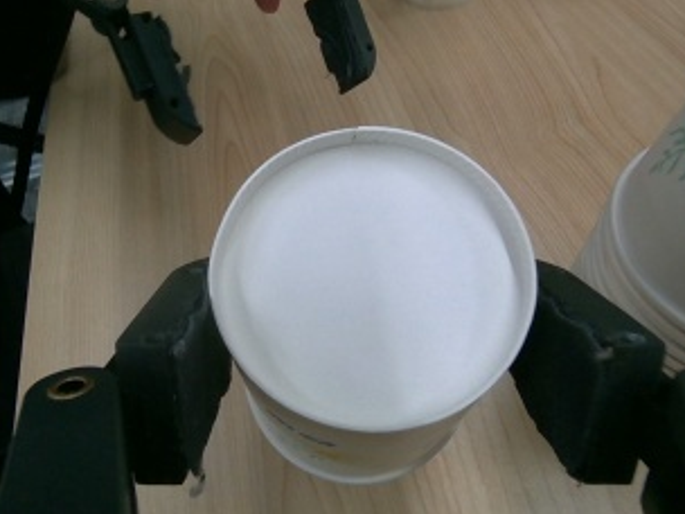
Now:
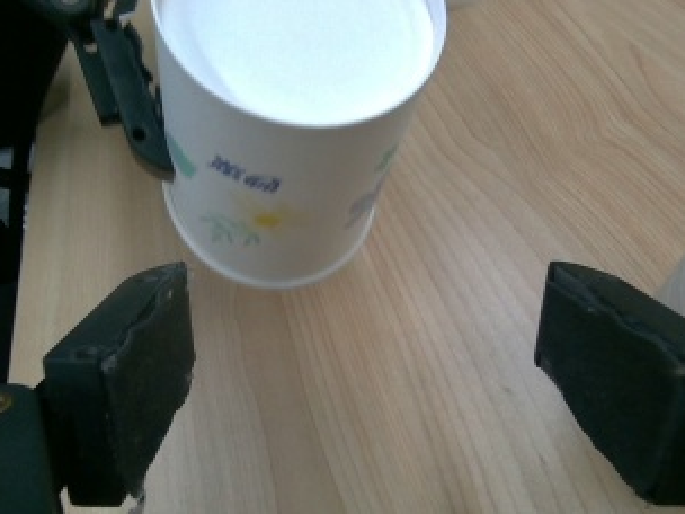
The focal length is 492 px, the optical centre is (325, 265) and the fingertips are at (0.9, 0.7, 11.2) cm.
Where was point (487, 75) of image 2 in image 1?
[467, 72]
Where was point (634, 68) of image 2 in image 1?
[593, 78]
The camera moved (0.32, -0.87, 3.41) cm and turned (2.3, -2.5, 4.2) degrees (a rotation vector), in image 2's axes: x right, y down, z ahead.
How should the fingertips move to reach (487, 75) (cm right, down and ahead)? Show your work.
Match in image 1: (467, 72)
Lens distortion: small, but there's too little parallax to triangulate reliably
Estimated depth ≈ 27.0 cm
Right of the camera = (x − centre x) × depth ÷ focal length = (487 − 325) × 27.0 ÷ 492 = 8.9 cm
Down from the camera = (y − centre y) × depth ÷ focal length = (75 − 265) × 27.0 ÷ 492 = -10.4 cm
From the fingertips = (right, down, depth) − fingertips = (8.9, -10.4, 27.0) − (0.9, 0.7, 11.2) = (8.0, -11.1, 15.8) cm
Between the fingers? no
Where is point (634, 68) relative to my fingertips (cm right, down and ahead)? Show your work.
Match in image 1: (593, 78)
Lens distortion: small
With the camera's turn undone = (593, 78) rotated by (-2.3, 2.5, -4.2) degrees = (603, 76)
Disparity in x = 603 − 634 = -31 px
Pixels from centre = 603 − 325 = 278 px
Depth = (focal length × move right − pixels from centre × move ahead) ÷ disparity = (492 × 0.32 − 278 × 3.41) ÷ (-31) = (157.44 − 947.98) ÷ (-31) = -790.54 ÷ (-31) = 25.5 cm
Right of the camera ≈ 16.2 cm
Down from the camera ≈ -10.3 cm
From the fingertips = (right, down, depth) − fingertips = (16.2, -10.3, 25.5) − (0.9, 0.7, 11.2) = (15.3, -11.0, 14.3) cm
Between the fingers? no
